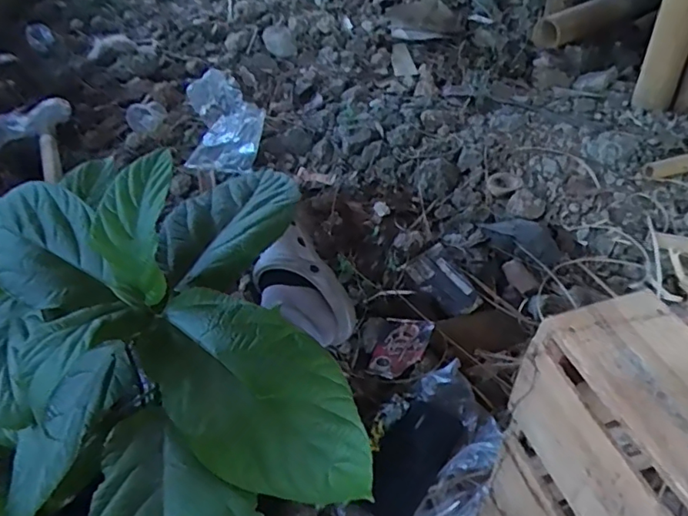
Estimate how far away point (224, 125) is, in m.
1.201
